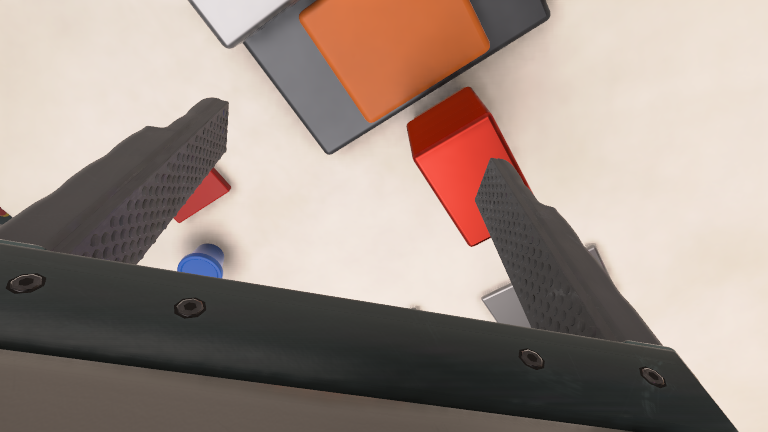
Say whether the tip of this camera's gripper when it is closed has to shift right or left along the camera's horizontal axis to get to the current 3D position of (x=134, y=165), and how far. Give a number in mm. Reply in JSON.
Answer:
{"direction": "left", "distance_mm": 59}

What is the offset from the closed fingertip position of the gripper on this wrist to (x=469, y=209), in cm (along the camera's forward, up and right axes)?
(21.7, -2.3, 9.4)

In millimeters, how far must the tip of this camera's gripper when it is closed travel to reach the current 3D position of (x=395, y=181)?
428

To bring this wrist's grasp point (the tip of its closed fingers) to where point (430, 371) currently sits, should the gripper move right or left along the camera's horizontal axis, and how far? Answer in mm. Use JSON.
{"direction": "right", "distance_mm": 19}

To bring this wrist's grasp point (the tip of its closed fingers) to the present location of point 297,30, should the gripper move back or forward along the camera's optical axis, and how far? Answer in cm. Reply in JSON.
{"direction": "forward", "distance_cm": 29.6}

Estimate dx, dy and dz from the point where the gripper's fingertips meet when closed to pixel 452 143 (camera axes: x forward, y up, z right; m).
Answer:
(0.183, 0.035, 0.072)

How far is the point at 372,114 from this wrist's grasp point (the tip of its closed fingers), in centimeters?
30.8

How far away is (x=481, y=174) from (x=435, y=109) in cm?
9.8

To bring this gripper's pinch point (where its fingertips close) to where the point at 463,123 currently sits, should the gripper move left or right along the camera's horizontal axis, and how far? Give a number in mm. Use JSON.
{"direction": "right", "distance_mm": 82}

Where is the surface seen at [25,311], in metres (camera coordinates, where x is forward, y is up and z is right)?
(0.062, -0.014, -0.051)

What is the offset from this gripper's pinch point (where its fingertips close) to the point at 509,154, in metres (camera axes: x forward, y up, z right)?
(0.190, 0.026, 0.125)

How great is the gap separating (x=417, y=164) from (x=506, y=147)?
0.081 m

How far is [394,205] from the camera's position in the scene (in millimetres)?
652

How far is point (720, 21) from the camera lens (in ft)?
1.749

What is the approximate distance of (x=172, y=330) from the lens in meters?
0.065

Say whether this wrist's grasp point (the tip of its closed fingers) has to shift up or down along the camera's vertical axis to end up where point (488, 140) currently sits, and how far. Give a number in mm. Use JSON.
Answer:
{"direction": "up", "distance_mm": 38}

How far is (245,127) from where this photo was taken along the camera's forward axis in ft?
1.931

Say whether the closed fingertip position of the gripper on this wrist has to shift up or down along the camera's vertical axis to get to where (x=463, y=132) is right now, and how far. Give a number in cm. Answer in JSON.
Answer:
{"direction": "up", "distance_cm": 4.4}

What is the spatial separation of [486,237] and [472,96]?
0.140 meters

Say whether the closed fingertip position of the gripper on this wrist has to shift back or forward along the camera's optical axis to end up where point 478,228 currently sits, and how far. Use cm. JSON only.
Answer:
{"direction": "forward", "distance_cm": 22.8}
